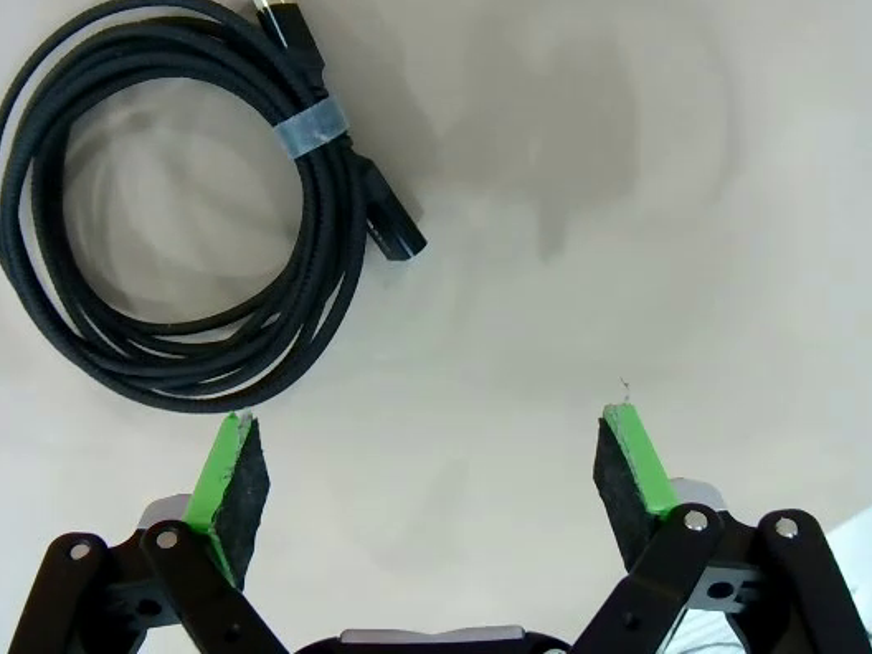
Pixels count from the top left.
the grey strap at [321, 124] depth (cm) ... 15.7
grip width for the grey strap at [321, 124] (cm) ... 1.1
length estimate for the grey strap at [321, 124] (cm) ... 1.8
